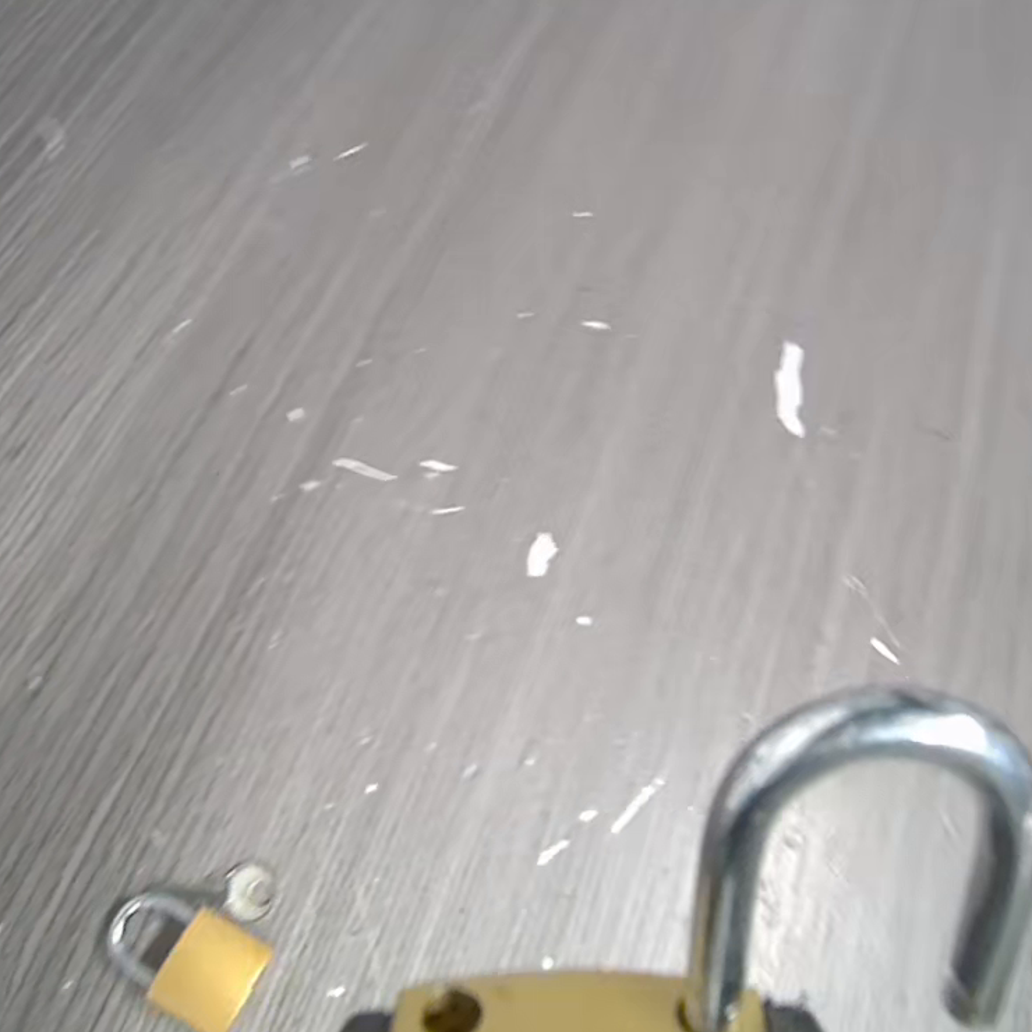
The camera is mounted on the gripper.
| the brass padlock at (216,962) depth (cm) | 21.3 |
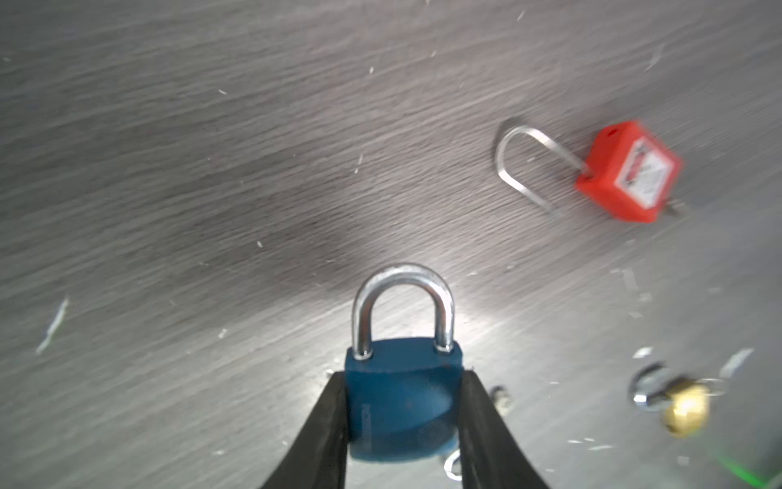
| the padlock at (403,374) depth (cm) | 8.1 |
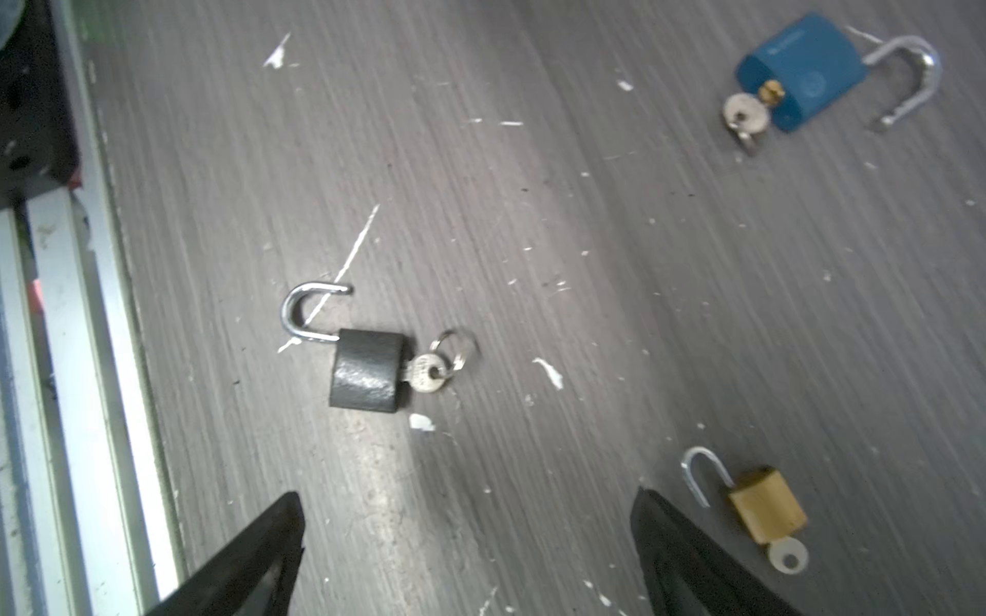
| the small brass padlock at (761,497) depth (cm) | 13.2 |
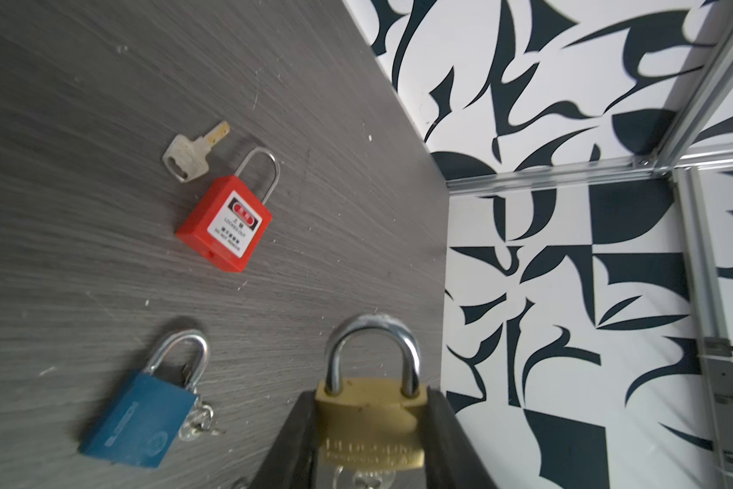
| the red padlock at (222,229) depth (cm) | 17.5 |
